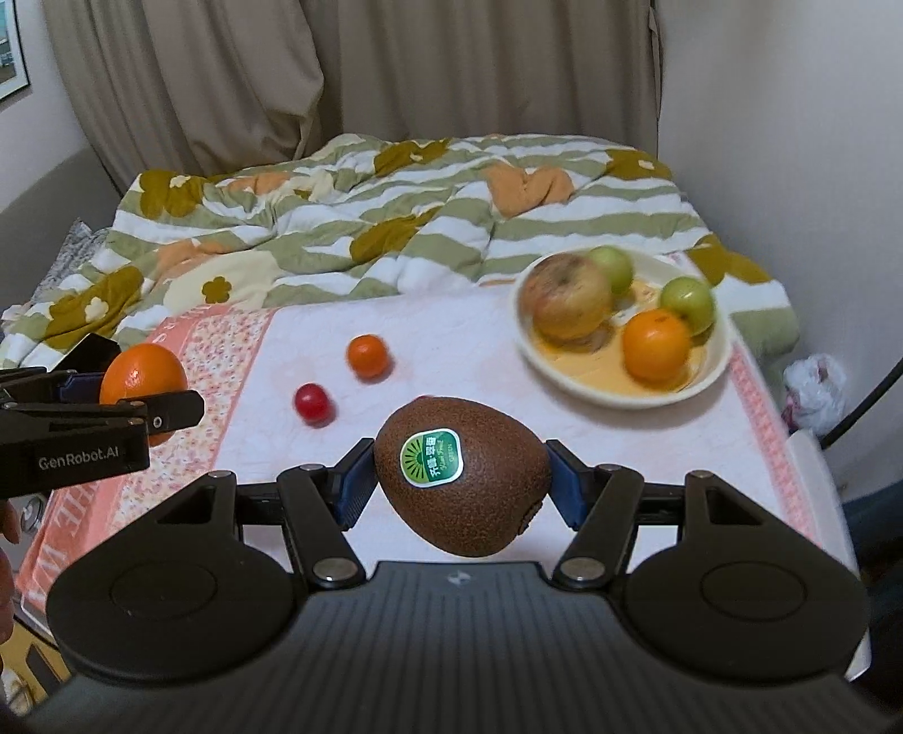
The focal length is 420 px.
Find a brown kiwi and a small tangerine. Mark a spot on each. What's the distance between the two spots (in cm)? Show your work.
Brown kiwi: pixel (463, 474), depth: about 11.1 cm
Small tangerine: pixel (369, 355), depth: about 34.7 cm
Offset across the image: about 8.0 cm
Depth offset = 34.7 - 11.1 = 23.6 cm
Distance = sqrt(offset across the image^2 + depth offset^2) = sqrt(8.0^2 + 23.6^2) = 24.9 cm
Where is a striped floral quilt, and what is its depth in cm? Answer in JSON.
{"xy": [366, 224], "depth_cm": 89.3}
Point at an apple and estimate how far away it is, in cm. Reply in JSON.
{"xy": [564, 301], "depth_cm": 32.1}
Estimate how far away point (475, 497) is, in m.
0.109
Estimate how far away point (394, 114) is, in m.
1.321
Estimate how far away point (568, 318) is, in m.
0.323
